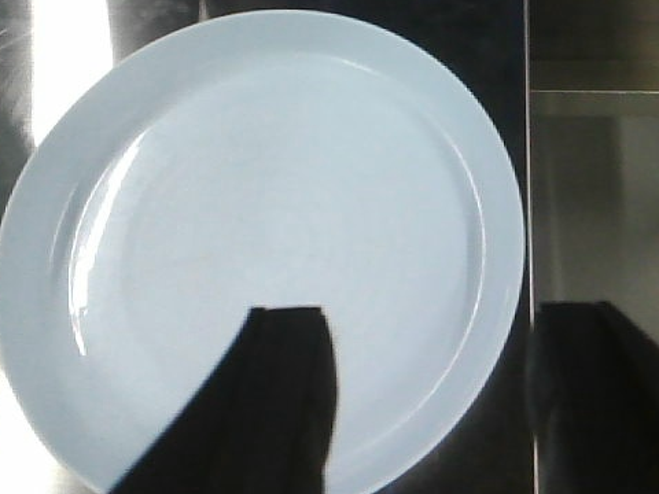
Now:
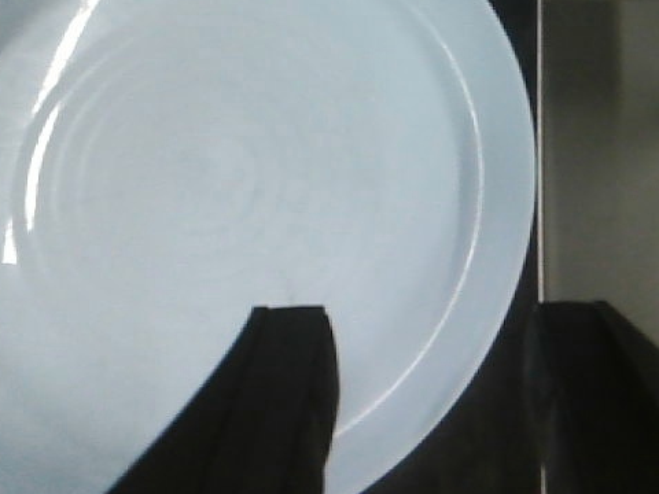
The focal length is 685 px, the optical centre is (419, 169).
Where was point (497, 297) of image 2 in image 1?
[496, 335]
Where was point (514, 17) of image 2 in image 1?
[507, 127]
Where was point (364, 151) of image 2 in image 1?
[393, 226]
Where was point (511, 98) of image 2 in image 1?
[505, 185]
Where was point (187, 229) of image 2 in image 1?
[255, 286]
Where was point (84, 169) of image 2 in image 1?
[177, 239]
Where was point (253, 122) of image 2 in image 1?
[308, 204]
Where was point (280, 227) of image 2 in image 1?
[327, 284]
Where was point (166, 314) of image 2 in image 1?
hidden
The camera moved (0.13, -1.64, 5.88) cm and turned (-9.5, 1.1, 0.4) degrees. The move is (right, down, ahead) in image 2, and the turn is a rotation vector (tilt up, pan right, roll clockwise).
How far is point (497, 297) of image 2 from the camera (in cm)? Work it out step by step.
Match in image 1: (496, 335)
Lens distortion: small
Without the rotation = (496, 335) rotated by (9.5, -1.1, -0.4) degrees = (482, 218)
Disparity in y = 218 − 297 = -79 px
Pixels from centre = 218 − 169 = 49 px
Depth = (focal length × move down − pixels from centre × move ahead) ÷ disparity = (685 × (-1.64) − 49 × 5.88) ÷ (-79) = (-1123.4 − 288.12) ÷ (-79) = -1411.52 ÷ (-79) = 17.9 cm
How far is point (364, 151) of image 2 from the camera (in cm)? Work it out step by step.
Match in image 1: (393, 226)
Lens distortion: small
Without the rotation = (393, 226) rotated by (9.5, -1.1, -0.4) degrees = (380, 112)
Disparity in y = 112 − 151 = -39 px
Pixels from centre = 112 − 169 = -57 px
Depth = (focal length × move down − pixels from centre × move ahead) ÷ disparity = (685 × (-1.64) − (-57) × 5.88) ÷ (-39) = (-1123.4 − (-335.16)) ÷ (-39) = -788.24 ÷ (-39) = 20.2 cm
